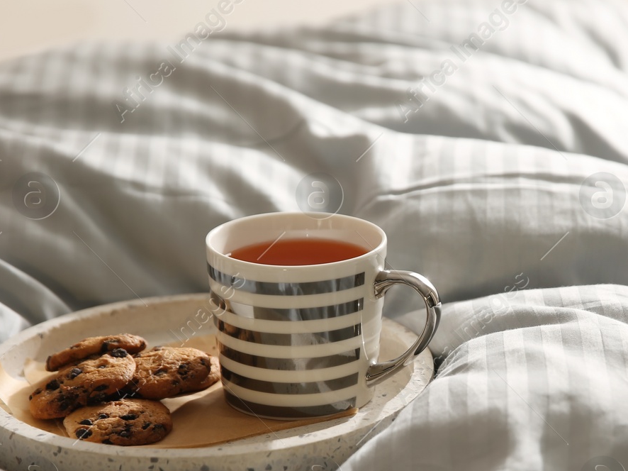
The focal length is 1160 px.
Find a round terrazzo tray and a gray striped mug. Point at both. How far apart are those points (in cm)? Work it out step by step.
Round terrazzo tray: pixel (171, 464), depth: about 54.2 cm
Gray striped mug: pixel (305, 311), depth: about 58.3 cm
Offset across the image: about 9.2 cm
Depth offset = 58.3 - 54.2 = 4.1 cm
Total distance = sqrt(offset across the image^2 + depth offset^2) = sqrt(9.2^2 + 4.1^2) = 10.1 cm
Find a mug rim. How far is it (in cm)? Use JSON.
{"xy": [298, 216], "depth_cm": 64.1}
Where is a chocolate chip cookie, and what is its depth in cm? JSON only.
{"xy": [120, 423], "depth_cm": 56.4}
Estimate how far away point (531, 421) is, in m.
0.52
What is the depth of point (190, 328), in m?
0.71
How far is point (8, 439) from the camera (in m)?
0.56
